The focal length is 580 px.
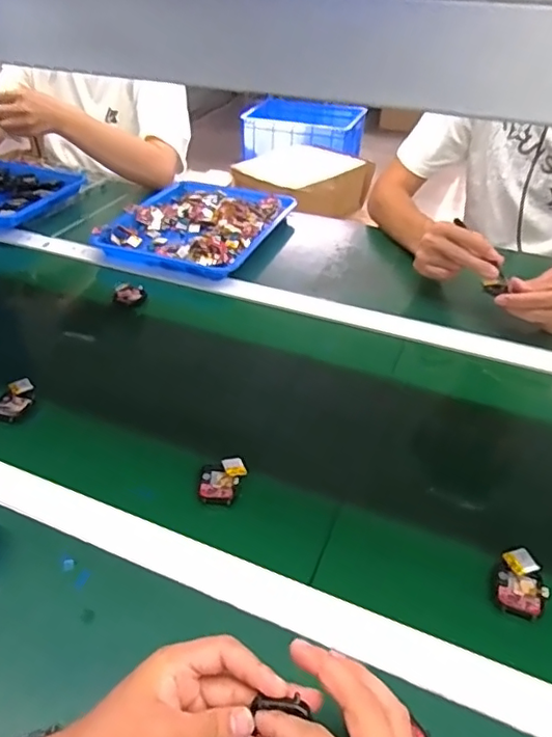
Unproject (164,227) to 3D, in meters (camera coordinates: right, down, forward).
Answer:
(-0.187, -0.231, 0.957)

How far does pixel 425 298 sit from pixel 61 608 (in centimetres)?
67.1

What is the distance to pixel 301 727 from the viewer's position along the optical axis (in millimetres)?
305

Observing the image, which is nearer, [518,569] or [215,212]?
[518,569]

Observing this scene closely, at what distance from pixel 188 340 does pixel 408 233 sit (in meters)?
0.641

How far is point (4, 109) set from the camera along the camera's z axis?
2.952 ft

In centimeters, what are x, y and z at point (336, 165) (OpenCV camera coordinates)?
(24.8, -85.9, 254.2)

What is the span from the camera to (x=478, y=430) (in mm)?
1061

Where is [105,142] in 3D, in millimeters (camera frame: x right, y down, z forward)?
(-302, -394, 1010)

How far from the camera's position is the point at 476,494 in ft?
3.526

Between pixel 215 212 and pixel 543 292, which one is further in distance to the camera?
pixel 215 212

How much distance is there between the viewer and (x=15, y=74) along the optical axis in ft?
3.723

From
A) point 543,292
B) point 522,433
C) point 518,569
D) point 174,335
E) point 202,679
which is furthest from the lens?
point 174,335

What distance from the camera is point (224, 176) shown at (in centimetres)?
262.9

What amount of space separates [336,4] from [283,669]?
0.402 meters

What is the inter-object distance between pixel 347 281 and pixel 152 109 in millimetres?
553

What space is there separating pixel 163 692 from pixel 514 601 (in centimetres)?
28.5

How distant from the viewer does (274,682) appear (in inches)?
12.87

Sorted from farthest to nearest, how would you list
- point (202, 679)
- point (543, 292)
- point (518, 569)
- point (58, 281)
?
point (58, 281) > point (543, 292) > point (518, 569) > point (202, 679)

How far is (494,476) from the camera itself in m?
1.061

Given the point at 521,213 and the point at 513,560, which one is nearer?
the point at 513,560

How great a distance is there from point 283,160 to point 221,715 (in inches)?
97.92

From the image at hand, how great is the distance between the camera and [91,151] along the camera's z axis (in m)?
1.004
